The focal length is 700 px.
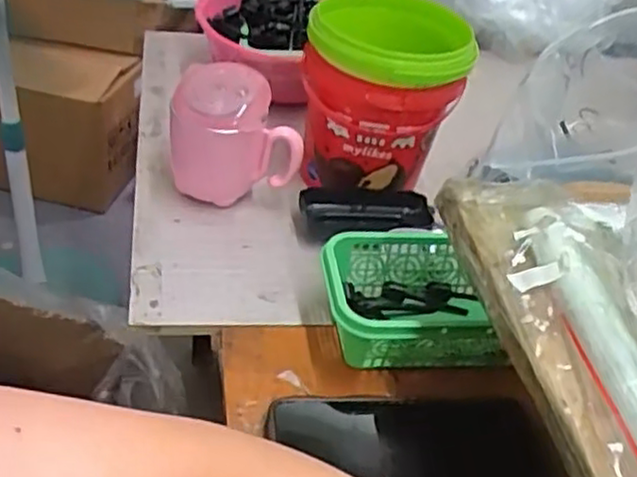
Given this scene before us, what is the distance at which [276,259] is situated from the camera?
0.559 meters

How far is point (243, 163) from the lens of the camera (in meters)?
0.577

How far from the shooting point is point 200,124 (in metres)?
0.545

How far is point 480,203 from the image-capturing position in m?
0.415

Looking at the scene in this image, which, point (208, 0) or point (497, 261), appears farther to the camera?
point (208, 0)

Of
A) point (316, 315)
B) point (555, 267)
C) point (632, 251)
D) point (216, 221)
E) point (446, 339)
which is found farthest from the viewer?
point (216, 221)

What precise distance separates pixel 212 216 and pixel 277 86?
18.7 centimetres

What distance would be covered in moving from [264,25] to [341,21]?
0.136 m

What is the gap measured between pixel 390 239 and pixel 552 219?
0.153m

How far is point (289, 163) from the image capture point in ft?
1.909

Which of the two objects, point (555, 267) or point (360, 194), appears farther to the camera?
point (360, 194)

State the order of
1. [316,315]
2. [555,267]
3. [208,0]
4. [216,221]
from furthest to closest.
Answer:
[208,0]
[216,221]
[316,315]
[555,267]

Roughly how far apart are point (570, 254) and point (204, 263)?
0.913ft

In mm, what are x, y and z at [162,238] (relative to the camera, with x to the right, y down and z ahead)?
(-125, 0, 558)

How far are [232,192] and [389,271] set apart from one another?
15.8 cm

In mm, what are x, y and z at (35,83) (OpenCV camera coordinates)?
(-627, -344, 1518)

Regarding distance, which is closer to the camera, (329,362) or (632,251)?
(632,251)

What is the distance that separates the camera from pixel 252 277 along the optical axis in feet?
1.763

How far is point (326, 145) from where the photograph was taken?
1.949 ft

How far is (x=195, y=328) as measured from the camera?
0.493 m

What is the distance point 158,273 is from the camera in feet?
1.740

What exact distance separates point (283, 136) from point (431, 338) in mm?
205

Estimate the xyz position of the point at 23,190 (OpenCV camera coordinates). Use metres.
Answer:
(-0.523, -0.084, 1.214)
